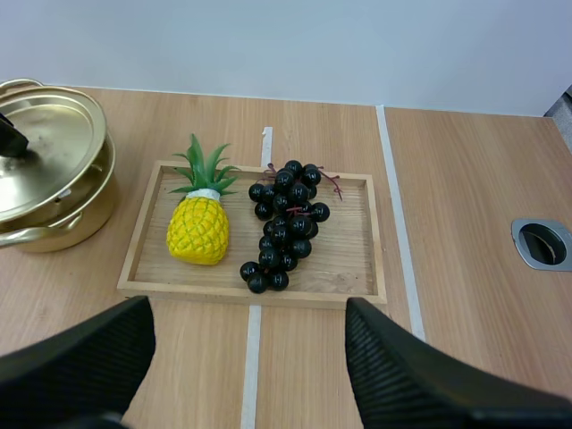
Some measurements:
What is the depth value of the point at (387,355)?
8 cm
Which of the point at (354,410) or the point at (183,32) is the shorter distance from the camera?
the point at (354,410)
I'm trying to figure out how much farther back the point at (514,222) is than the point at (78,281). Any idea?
7 cm
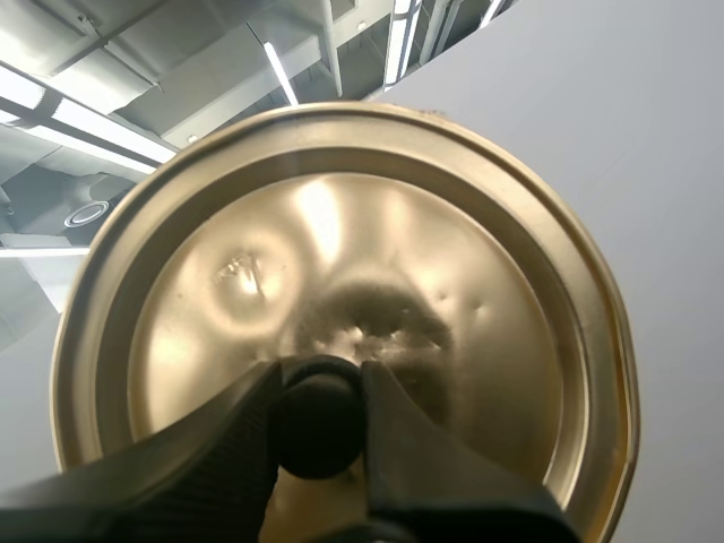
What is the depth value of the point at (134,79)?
212 cm
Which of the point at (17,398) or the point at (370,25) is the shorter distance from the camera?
the point at (17,398)
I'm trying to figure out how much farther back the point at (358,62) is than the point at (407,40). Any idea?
79 cm
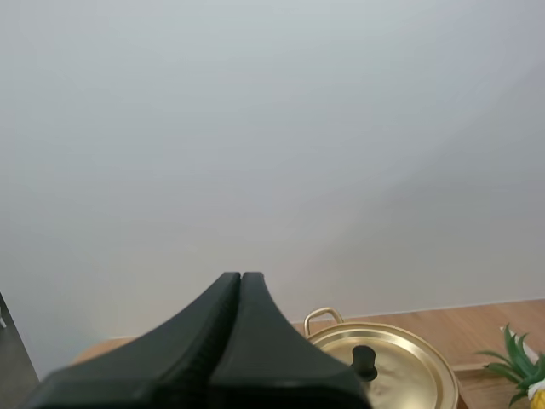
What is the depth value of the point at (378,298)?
55 cm
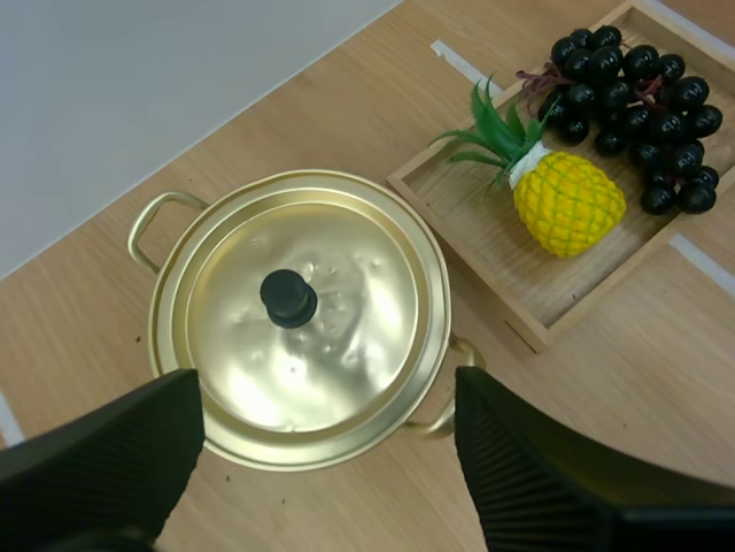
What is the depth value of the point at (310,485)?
29 cm
